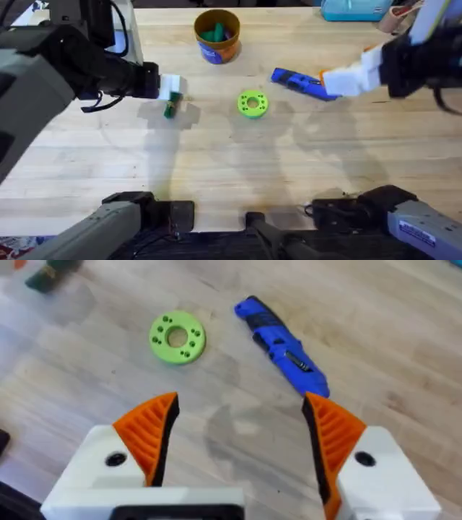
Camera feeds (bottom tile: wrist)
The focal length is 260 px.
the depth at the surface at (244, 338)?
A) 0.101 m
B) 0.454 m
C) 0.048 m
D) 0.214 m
B

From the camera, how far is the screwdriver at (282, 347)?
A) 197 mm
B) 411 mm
B

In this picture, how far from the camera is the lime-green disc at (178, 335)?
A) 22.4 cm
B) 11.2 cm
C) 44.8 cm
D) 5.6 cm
C

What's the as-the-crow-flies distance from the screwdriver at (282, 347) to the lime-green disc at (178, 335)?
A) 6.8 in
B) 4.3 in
A

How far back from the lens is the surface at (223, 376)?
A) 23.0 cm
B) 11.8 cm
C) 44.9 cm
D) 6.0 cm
C

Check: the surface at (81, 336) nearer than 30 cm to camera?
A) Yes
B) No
B

